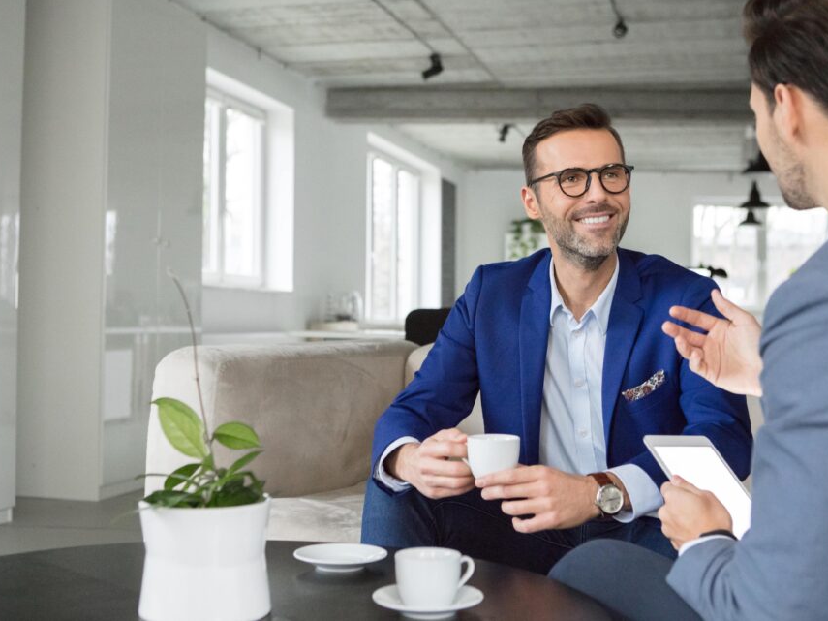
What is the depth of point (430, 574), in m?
1.059
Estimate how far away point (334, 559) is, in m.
1.273
